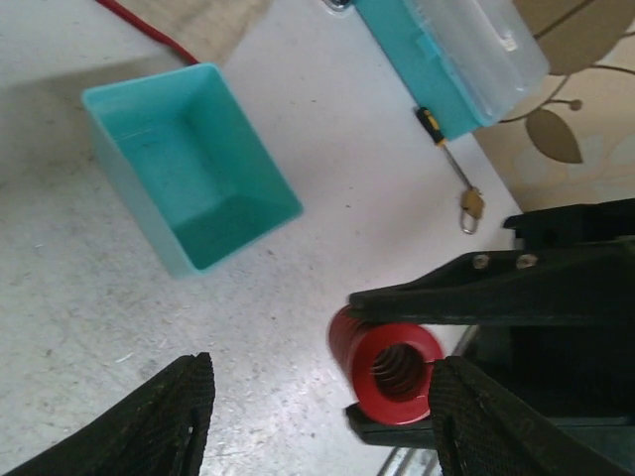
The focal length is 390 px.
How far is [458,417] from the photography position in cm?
7.7

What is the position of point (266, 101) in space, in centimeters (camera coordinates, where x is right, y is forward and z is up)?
(-6.2, 42.0, 15.4)

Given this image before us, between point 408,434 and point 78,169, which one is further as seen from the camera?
point 78,169

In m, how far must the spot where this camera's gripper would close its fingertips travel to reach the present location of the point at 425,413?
0.035

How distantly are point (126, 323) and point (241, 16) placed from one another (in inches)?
13.85

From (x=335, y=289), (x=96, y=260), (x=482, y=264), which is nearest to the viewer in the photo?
(x=482, y=264)

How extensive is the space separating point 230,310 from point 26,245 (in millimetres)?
157

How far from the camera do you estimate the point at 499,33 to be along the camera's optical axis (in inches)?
19.81

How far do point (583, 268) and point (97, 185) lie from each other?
0.326 metres

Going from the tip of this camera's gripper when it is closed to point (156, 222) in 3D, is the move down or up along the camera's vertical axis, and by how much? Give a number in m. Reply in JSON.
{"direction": "up", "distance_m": 0.048}

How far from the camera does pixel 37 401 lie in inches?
9.90

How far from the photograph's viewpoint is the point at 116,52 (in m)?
0.343

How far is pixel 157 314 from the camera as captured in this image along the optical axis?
30.5 centimetres

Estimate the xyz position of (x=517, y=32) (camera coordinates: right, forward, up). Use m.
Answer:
(0.270, 0.532, 0.294)

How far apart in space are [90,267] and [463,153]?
0.531 meters

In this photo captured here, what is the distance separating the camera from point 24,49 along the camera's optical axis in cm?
30.3

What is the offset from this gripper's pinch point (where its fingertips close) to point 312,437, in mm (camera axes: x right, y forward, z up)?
(-11, 251, -142)

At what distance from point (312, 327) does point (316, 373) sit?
4.3 centimetres

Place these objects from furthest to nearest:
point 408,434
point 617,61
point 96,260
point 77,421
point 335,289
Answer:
point 617,61 → point 335,289 → point 96,260 → point 77,421 → point 408,434

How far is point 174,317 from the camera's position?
0.311m

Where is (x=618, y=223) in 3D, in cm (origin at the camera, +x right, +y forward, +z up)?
(9.9, 12.8, 0.6)

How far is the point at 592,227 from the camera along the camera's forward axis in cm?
13.0

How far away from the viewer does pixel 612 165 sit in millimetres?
616

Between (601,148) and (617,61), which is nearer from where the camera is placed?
(617,61)

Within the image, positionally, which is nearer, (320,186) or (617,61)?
(320,186)

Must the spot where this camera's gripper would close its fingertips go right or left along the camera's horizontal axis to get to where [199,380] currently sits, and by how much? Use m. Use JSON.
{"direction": "left", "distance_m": 0.028}
